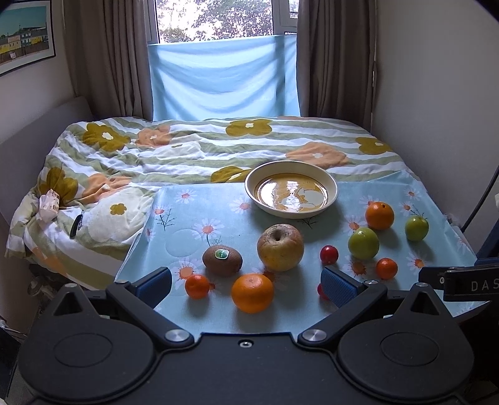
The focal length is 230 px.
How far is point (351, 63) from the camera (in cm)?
123.8
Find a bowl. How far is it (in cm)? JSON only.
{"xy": [286, 189], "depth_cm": 51.8}
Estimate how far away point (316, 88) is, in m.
1.441
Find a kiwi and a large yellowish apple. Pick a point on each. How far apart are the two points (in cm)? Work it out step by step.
Kiwi: pixel (222, 260), depth ≈ 34.5 cm
Large yellowish apple: pixel (279, 246), depth ≈ 32.8 cm
Gap in the image plane ≈ 8.7 cm
Depth gap = 34.5 - 32.8 = 1.7 cm
Straight-line distance = √(gap in the image plane² + depth gap²) = √(8.7² + 1.7²) = 8.9 cm
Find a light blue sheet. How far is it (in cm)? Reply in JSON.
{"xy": [239, 76], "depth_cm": 149.9}
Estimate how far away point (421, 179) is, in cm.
98.2
